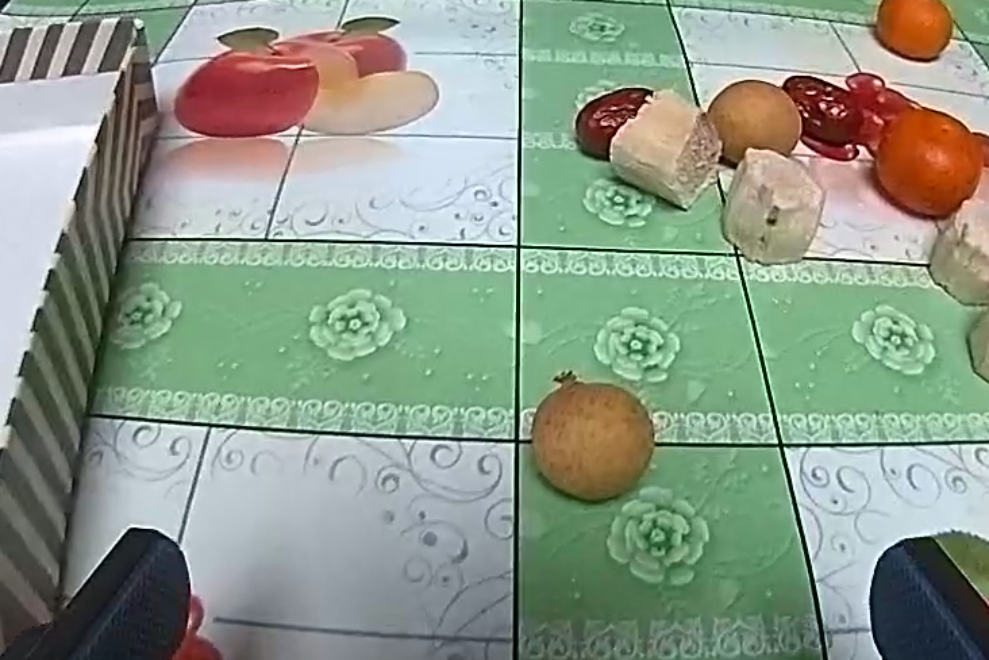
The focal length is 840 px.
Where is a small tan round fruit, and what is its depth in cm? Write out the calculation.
Position in the image: (592, 440)
Edge pixels: (529, 423), (651, 458)
Span in pixels = √((651 − 529)² + (458 − 423)²) = 127 px
Physical span ≈ 2.4 cm
Depth = focal length × physical span ÷ span in pixels = 840 × 2.4 ÷ 127 = 15.9 cm
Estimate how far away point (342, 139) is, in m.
0.244
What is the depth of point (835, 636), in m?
0.145
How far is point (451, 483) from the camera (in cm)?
16.7
